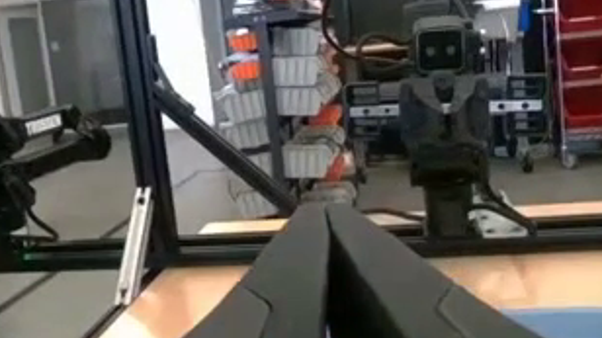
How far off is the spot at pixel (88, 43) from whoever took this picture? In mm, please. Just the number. 4621
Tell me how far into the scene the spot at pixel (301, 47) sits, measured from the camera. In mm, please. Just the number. 2600
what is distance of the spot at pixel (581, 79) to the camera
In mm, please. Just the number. 3667
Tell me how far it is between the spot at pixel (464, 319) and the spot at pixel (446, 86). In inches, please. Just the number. 20.9
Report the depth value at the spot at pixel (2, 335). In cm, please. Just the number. 251.0
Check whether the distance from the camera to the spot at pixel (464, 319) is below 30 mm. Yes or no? no
